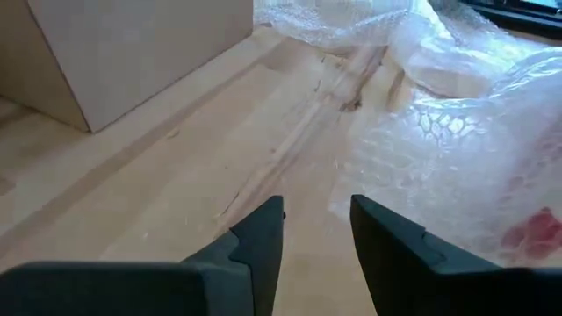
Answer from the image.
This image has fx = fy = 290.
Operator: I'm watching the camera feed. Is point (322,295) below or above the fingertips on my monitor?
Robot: Below
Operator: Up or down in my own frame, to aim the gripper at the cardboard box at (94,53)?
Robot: Up
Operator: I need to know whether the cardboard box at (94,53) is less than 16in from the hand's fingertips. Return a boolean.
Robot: True
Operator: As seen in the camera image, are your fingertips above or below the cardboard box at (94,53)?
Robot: Below
